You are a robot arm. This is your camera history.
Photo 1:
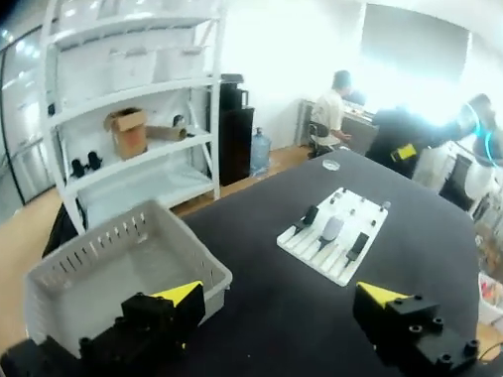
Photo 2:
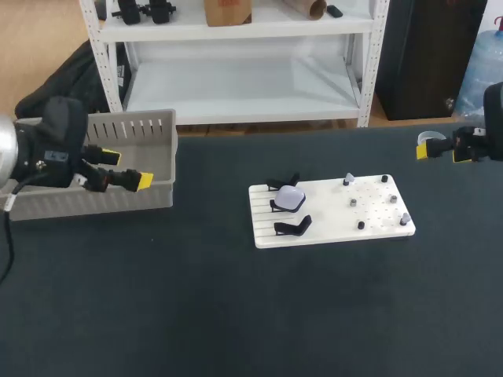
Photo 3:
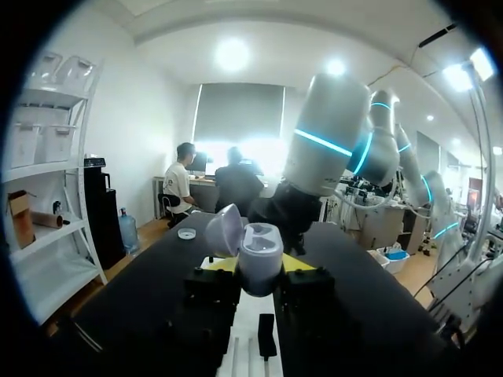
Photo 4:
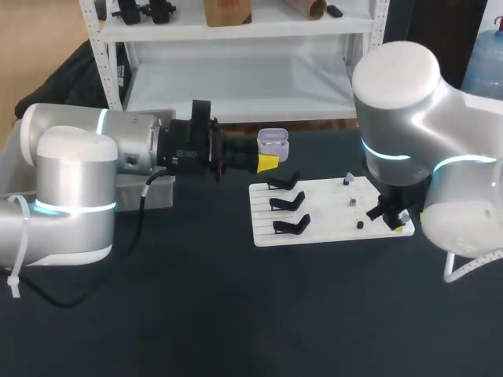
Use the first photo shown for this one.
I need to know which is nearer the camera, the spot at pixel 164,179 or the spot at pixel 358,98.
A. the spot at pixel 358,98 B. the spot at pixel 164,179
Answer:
B.
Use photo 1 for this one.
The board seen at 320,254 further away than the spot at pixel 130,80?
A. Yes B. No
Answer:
B.
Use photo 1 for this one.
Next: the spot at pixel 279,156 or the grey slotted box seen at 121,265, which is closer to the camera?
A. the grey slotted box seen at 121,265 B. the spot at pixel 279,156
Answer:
A.
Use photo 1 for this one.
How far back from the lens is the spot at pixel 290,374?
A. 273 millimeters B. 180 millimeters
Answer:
B.
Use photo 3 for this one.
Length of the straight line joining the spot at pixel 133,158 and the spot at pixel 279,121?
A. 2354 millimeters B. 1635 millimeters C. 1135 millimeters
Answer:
A.
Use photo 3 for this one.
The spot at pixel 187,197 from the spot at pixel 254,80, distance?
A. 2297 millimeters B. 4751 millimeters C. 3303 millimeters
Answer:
A.
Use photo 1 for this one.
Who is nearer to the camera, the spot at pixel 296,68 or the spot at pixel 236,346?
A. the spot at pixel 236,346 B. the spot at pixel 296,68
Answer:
A.
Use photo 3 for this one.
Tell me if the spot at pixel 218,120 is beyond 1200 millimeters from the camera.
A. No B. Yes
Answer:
B.
